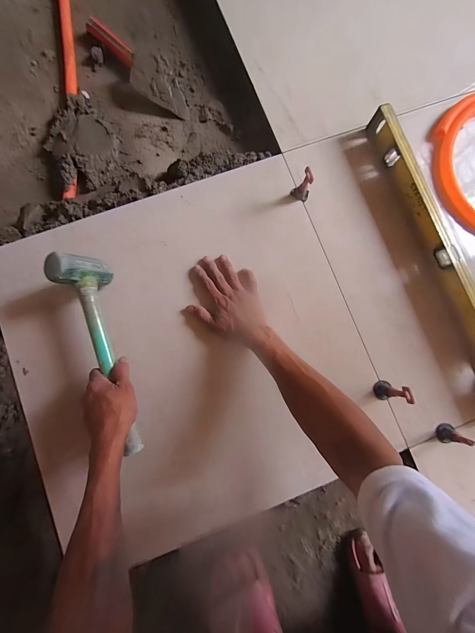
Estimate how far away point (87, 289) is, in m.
0.374
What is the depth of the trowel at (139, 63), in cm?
56.0
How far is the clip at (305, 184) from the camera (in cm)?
47.0
